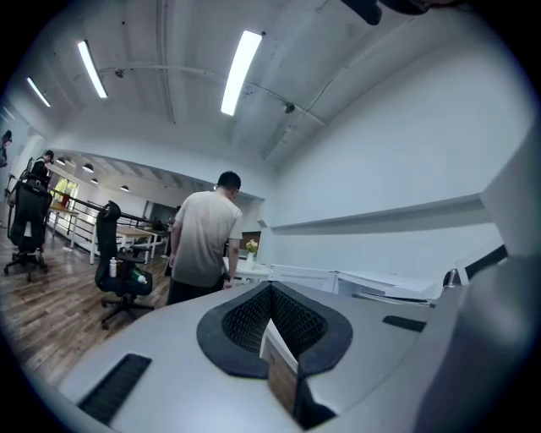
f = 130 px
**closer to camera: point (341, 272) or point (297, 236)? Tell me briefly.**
Point (341, 272), it seems.

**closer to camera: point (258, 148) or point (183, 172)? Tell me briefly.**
Point (183, 172), it seems.

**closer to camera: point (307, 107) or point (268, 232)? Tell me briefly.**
Point (307, 107), it seems.

